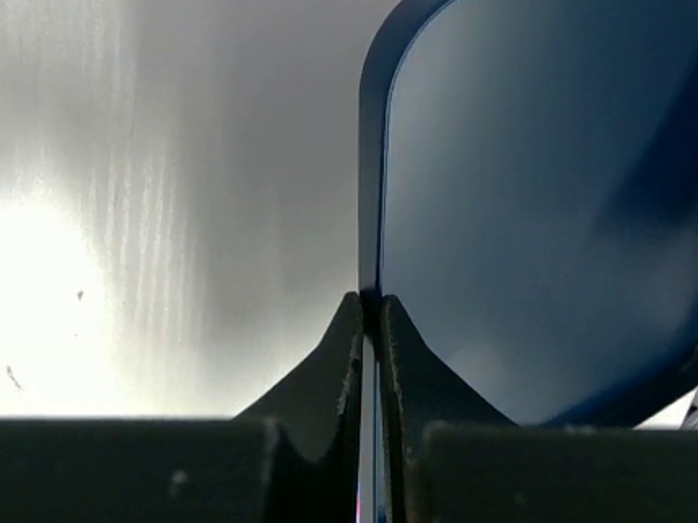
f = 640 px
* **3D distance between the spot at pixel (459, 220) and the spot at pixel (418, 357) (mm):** 65
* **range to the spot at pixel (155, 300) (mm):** 210
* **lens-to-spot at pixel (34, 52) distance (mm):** 155
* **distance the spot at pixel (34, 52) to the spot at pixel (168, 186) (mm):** 53
